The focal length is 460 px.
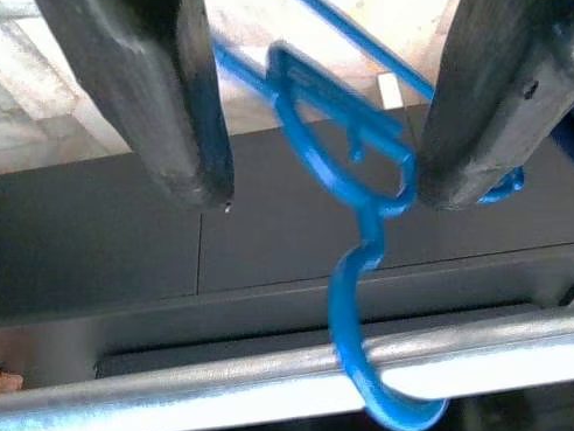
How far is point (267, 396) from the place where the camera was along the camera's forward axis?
119mm

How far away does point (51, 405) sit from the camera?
0.13 meters

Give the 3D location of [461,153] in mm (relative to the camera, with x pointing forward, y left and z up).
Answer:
(78, -30, 11)

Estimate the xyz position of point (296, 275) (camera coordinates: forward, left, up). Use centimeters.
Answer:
(64.9, -1.4, -8.4)

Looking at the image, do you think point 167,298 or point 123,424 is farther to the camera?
point 167,298

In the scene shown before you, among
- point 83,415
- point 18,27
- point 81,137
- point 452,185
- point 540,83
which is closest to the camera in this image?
point 540,83

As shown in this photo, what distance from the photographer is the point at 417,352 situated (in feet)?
0.37

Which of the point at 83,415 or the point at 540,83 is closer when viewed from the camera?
the point at 540,83

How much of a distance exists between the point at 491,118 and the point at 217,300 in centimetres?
61.6

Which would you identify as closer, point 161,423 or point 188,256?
point 161,423

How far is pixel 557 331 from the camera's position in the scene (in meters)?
0.11

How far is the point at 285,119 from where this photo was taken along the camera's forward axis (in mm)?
132

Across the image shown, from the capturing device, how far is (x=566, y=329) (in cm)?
10.9

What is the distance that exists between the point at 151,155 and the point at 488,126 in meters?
0.05

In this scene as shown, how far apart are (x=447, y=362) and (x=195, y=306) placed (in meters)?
0.58

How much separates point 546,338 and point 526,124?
0.07 metres

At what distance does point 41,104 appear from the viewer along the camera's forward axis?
3.306 feet

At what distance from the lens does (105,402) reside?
0.13 meters

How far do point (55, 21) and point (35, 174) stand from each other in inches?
36.86

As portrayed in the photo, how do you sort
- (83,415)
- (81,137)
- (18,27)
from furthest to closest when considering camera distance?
(81,137)
(18,27)
(83,415)

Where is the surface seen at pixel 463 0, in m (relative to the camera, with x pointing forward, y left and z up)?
(0.076, -0.029, 0.035)

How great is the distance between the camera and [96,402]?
131mm

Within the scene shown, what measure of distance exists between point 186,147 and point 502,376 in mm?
93
